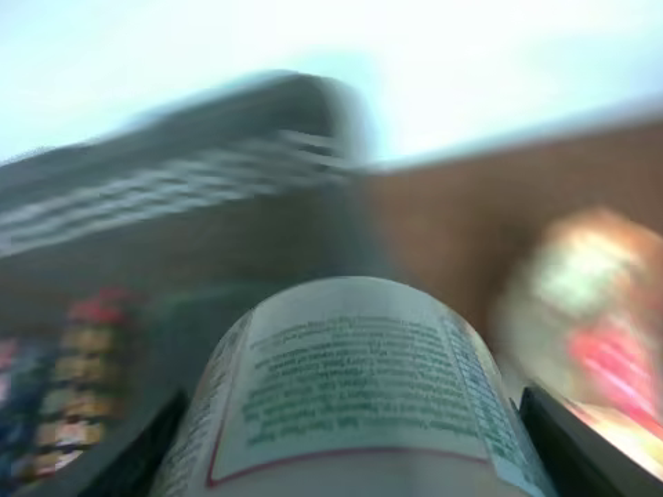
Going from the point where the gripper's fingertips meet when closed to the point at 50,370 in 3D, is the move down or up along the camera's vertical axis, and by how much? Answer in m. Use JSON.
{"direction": "down", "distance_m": 0.147}

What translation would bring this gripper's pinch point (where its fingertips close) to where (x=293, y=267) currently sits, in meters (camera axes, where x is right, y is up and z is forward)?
(-0.051, 0.012, 0.452)

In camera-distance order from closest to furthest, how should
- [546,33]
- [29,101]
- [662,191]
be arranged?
1. [546,33]
2. [662,191]
3. [29,101]

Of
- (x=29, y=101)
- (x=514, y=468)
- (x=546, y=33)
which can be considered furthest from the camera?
(x=29, y=101)

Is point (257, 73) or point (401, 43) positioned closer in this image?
point (401, 43)

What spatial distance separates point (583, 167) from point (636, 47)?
135 millimetres

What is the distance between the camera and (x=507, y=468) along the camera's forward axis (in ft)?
0.201

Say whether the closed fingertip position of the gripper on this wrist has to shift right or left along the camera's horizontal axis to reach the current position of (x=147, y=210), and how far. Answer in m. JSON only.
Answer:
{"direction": "left", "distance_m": 0.192}

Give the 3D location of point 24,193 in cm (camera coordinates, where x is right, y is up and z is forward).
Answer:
(-29.7, 5.3, 45.2)

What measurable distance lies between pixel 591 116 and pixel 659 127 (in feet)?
0.253

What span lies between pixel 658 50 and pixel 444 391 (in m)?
0.479

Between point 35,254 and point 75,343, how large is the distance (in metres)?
0.205

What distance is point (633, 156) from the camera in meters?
0.470

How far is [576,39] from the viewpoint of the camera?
39.1 centimetres

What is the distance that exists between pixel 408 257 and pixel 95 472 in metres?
0.489

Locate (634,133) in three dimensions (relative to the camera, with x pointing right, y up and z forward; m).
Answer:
(0.342, 0.130, 0.480)

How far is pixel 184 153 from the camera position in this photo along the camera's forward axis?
1.244 ft

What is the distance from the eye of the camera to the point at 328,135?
33.9cm

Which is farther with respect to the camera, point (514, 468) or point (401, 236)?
point (401, 236)

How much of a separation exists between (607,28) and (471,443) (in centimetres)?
44.7

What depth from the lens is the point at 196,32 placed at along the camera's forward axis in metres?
0.425

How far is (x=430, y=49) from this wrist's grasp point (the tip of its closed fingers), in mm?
401

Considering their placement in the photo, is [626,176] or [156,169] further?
[626,176]

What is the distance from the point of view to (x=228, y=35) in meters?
0.425

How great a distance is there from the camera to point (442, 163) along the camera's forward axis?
570 millimetres

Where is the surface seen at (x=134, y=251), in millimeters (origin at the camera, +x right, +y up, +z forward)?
(-235, -4, 553)

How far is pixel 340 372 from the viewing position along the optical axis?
70 mm
